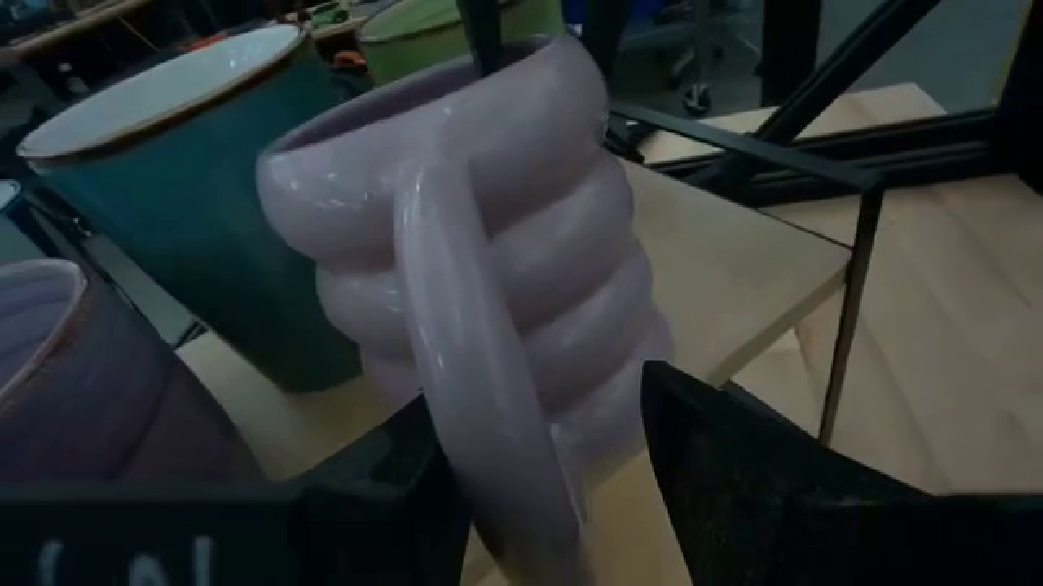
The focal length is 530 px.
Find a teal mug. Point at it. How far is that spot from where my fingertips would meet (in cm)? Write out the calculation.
Where the fingertips would meet: at (574, 389), depth ≈ 11.0 cm
Teal mug: at (147, 152), depth ≈ 14.2 cm
Forward = object depth − fingertip depth = 14.2 − 11.0 = 3.2 cm
Right of the fingertips ≈ -11.3 cm
Down from the fingertips ≈ -5.9 cm
Total distance = √(forward² + right² + down²) = √(3.2² + (-11.3)² + (-5.9)²) = 13.1 cm
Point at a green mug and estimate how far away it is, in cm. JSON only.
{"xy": [411, 38], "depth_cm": 19.7}
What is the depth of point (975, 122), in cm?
43.1
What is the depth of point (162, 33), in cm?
317.9
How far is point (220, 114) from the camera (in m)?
0.144
